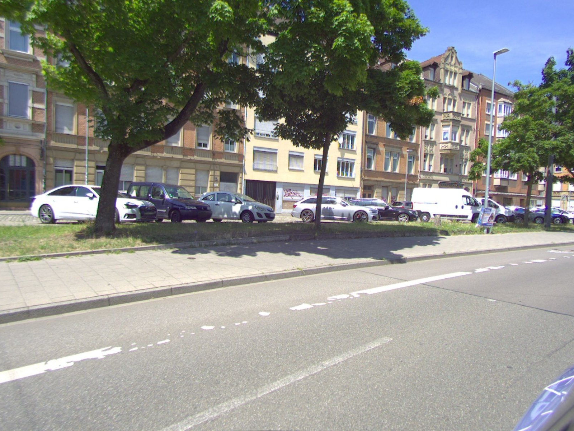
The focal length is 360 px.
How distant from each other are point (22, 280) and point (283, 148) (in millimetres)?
27147

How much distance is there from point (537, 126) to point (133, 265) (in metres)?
22.1

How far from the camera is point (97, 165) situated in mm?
27939

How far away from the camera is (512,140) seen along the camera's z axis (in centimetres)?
2179

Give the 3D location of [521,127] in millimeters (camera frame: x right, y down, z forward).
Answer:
(13175, -4779, 20715)

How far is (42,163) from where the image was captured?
70.3ft

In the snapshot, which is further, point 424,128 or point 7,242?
point 424,128

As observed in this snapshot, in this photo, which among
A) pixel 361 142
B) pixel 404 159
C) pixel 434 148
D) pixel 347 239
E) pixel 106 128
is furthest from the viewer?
pixel 434 148

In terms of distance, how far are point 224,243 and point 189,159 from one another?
1832cm

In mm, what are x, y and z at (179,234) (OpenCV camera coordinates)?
(-3114, 525, 10133)

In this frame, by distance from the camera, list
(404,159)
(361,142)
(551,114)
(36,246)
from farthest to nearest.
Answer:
(404,159), (361,142), (551,114), (36,246)

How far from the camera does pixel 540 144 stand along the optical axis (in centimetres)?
2161

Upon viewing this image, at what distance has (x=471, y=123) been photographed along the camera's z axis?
46.5m

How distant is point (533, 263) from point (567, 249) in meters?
5.25

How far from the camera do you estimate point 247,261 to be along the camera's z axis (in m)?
8.01

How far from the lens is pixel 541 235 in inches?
700

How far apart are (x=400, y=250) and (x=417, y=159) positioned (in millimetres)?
33835

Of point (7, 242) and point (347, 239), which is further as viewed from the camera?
point (347, 239)

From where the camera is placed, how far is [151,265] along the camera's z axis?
276 inches

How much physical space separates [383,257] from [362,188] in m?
28.2

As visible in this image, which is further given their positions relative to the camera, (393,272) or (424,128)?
(424,128)

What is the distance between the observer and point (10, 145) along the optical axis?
67.3ft

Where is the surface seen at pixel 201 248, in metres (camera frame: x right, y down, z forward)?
(-2.20, 0.81, 9.07)
